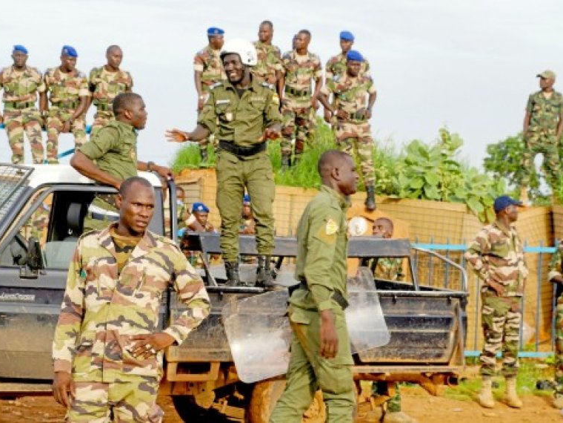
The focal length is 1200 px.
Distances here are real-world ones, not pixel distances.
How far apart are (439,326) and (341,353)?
2094mm

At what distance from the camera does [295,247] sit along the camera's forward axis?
954 centimetres

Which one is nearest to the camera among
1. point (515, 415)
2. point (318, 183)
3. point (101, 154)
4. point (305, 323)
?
point (305, 323)

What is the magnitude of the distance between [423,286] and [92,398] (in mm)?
4918

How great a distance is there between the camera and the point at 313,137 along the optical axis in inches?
680

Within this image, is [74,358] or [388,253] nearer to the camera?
[74,358]

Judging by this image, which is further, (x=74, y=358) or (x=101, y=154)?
(x=101, y=154)

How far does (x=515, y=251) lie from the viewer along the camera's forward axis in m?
11.5

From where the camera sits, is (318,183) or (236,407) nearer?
(236,407)

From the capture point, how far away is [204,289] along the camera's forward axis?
19.8ft

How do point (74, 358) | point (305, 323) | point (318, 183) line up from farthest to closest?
point (318, 183) → point (305, 323) → point (74, 358)

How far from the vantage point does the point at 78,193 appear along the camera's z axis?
27.7 ft

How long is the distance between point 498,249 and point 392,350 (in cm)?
318

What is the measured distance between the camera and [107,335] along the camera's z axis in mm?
5762

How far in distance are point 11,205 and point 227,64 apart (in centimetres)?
221

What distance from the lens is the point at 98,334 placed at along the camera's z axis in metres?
5.77

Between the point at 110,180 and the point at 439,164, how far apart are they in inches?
348

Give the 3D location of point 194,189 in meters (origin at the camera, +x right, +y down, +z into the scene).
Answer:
(-1.12, -0.28, 15.44)

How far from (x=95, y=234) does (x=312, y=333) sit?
167 centimetres

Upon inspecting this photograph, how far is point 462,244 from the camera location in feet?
47.8

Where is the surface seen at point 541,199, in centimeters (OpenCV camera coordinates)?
(415, -18, 1914)

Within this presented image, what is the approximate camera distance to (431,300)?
8.83 meters

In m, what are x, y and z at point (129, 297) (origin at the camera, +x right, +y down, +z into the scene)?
(-0.74, 0.41, 5.79)
